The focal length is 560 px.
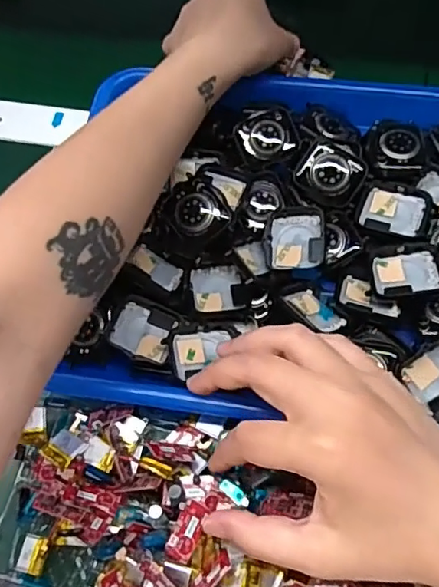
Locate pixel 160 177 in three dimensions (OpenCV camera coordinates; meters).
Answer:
(-0.032, -0.063, 0.303)

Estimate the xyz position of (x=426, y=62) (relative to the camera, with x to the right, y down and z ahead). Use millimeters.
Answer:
(771, -865, 2115)

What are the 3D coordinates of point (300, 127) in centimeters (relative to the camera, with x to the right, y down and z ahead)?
(5.5, -11.3, 38.0)

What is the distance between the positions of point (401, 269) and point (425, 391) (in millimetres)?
75

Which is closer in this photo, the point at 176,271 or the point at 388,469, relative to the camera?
the point at 388,469

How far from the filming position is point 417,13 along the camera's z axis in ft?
6.622

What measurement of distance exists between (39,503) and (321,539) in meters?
0.148

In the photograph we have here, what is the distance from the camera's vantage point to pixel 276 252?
351 millimetres

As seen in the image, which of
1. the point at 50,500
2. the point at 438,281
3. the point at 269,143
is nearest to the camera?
the point at 50,500

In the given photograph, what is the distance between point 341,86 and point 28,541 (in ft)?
1.163

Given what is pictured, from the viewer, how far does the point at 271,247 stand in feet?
1.149

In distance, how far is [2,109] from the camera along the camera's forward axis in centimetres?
46.5

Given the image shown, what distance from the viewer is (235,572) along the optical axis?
26.7cm

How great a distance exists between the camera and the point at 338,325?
1.094ft

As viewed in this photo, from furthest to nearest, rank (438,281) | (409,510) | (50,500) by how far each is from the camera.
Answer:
(438,281), (50,500), (409,510)

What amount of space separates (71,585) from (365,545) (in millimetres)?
168

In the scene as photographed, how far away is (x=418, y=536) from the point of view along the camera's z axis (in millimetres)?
234

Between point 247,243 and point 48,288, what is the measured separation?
5.80 inches

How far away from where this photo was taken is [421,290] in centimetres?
32.9

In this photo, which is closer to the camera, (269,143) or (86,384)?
(86,384)

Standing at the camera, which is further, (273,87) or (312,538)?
(273,87)

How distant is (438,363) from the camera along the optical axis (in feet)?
1.025

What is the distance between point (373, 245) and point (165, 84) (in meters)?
0.156
